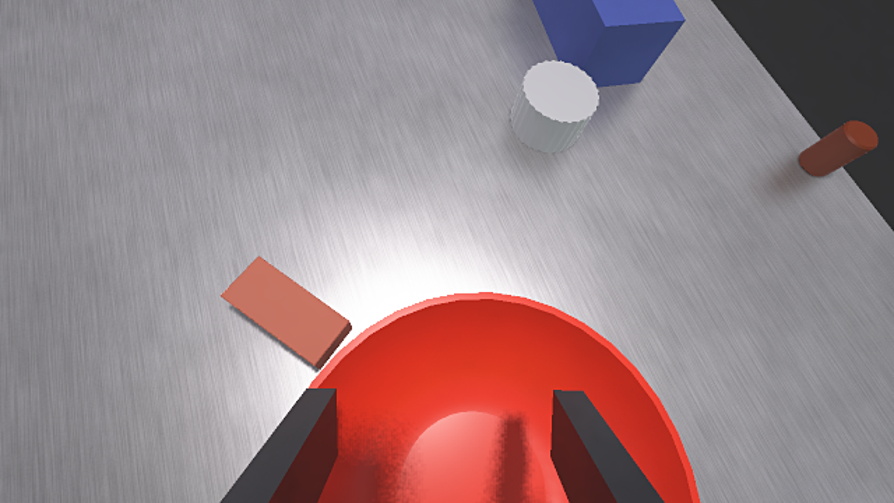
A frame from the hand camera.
How far do I shift left or right to line up with the block at (288, 312), in cm? Roughly is fine. Digits only. Count right as positive.
-7
Measure how far the cap is from the gripper's fingertips. [cm] Roughly is fine. Digits only.
18
How far left or right of the fingertips is the cylinder, in cm? Roughly is fine. Digits only. Positive means right.
24
Which way to the bowl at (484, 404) from the tool tip, left or right?
right
how far ahead of the gripper tips is the block at (288, 312) along its axis
[cm] Roughly is fine. Digits only.
5
Along the approach axis only, how far from the fingertips to point (157, 53), in cm? Roughly is fine. Digits only.
13
Before grasping point (489, 218), should you move the gripper right? Return a boolean.
true
depth of the bowl
[cm] Roughly is fine. Digits only.
19
